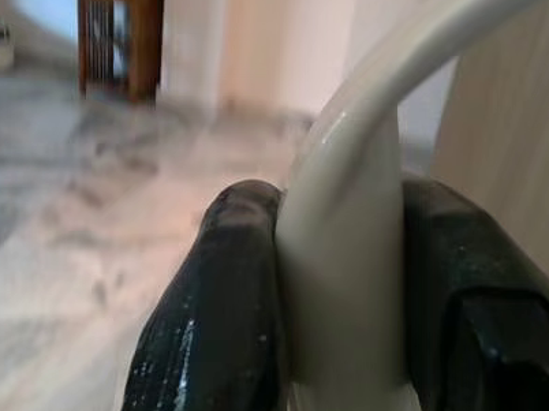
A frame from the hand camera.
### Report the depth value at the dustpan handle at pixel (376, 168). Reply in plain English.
That's 0.070 meters.

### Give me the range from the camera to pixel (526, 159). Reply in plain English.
Estimated at 0.500 meters.

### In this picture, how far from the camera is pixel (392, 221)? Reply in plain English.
It's 0.074 meters away.

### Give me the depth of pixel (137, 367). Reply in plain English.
Somewhere near 0.064 meters.

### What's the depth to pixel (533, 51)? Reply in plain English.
Maybe 0.465 meters.

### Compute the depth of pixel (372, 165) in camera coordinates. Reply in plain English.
Roughly 0.070 meters from the viewpoint.

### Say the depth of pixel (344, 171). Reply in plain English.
It's roughly 0.069 meters from the lens.

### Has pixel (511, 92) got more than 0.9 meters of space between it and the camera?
no

